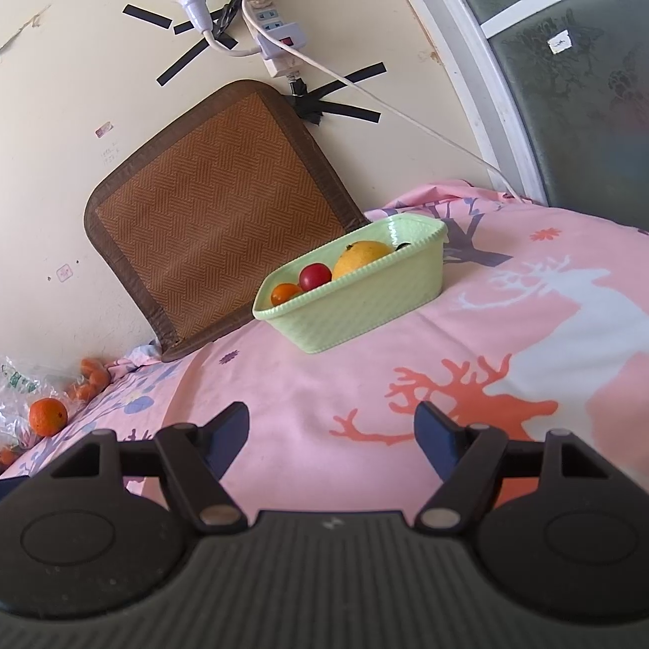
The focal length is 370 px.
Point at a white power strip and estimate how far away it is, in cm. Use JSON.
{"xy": [267, 14], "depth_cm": 41.1}
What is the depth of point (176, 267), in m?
0.55
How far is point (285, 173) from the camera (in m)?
0.52
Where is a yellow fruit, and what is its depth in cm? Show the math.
Pixel: (359, 253)
Opposite edges: (334, 265), (383, 243)
Size in pixels = sqrt((383 - 334)**2 + (265 - 243)**2) = 54 px
True size ~ 4.4 cm
Depth = focal length * true size / size in pixels = 370 * 4.4 / 54 = 30.1 cm
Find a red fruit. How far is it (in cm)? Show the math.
Pixel: (312, 273)
Opposite edges: (298, 282), (329, 268)
Size in pixels = sqrt((329 - 298)**2 + (282 - 268)**2) = 34 px
True size ~ 2.9 cm
Depth = focal length * true size / size in pixels = 370 * 2.9 / 34 = 31.6 cm
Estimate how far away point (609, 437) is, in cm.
11.7
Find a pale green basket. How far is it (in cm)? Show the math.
Pixel: (403, 280)
Opposite edges: (270, 323), (443, 243)
Size in pixels = sqrt((443 - 270)**2 + (323 - 243)**2) = 191 px
True size ~ 14.6 cm
Depth = focal length * true size / size in pixels = 370 * 14.6 / 191 = 28.3 cm
